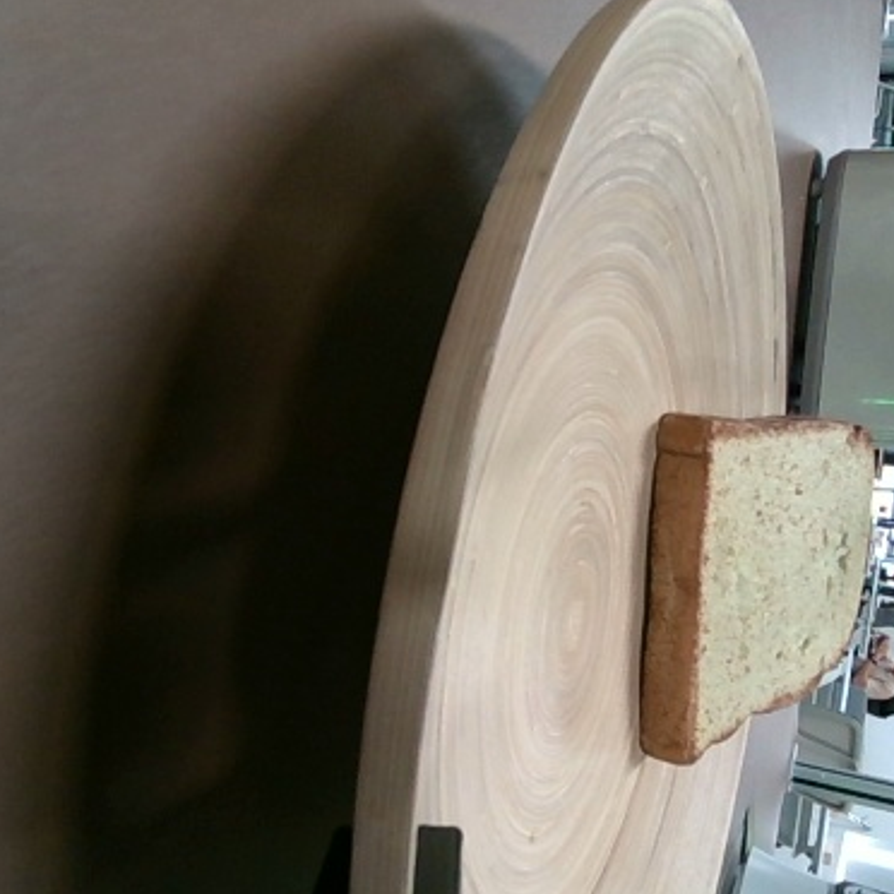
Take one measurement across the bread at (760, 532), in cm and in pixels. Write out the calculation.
Actual span ≈ 10.6 cm
Edges: (750, 716), (767, 419)
Apparent span = √((767 - 750)² + (716 - 419)²) = 297 px
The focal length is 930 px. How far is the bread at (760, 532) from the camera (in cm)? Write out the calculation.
Depth = focal length × actual span / apparent span = 930 × 10.6 / 297 = 33.2 cm
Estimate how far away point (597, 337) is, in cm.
23.2
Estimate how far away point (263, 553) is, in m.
0.15
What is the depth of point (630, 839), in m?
0.31
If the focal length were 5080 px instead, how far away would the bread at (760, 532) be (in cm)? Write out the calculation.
Depth = focal length × actual span / apparent span = 5080 × 10.6 / 297 = 181.3 cm
